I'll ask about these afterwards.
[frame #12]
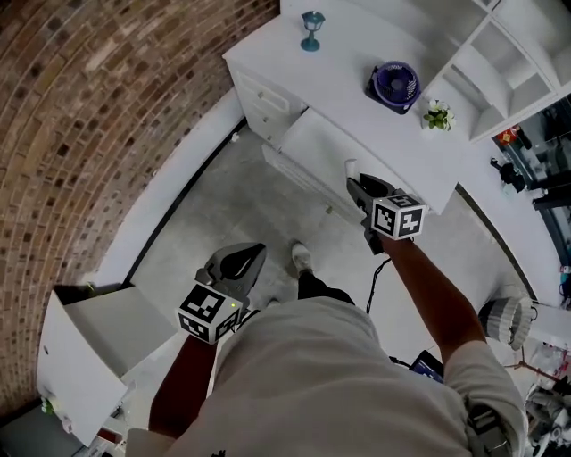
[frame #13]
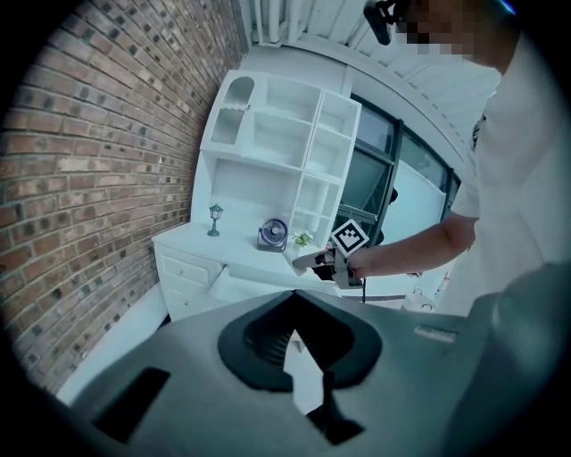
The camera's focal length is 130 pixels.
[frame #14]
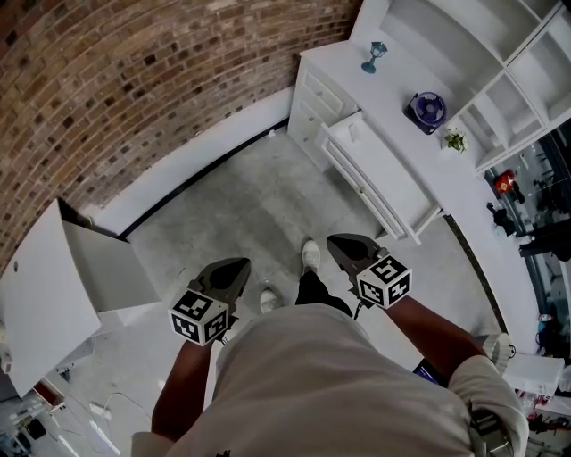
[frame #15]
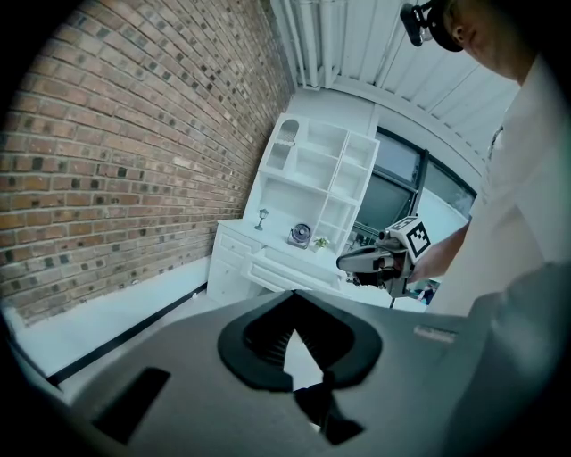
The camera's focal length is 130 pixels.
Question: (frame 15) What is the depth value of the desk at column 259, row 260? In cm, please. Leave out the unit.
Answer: 68.9

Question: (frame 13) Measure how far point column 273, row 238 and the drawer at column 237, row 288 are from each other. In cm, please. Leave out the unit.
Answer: 32.0

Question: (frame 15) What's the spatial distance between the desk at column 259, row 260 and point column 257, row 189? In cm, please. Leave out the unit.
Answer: 88.5

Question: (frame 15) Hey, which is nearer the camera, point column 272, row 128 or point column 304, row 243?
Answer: point column 304, row 243

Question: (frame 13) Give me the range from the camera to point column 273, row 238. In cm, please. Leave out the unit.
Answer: 74.6

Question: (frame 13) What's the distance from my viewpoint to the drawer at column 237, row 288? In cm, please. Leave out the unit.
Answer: 58.9

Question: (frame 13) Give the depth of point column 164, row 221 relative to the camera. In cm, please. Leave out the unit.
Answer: 70.8

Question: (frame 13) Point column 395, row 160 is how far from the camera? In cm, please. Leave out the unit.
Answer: 140.2

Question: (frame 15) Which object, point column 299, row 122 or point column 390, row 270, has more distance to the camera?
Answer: point column 299, row 122

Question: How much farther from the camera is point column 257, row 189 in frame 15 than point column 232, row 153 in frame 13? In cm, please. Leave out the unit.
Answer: 58.3

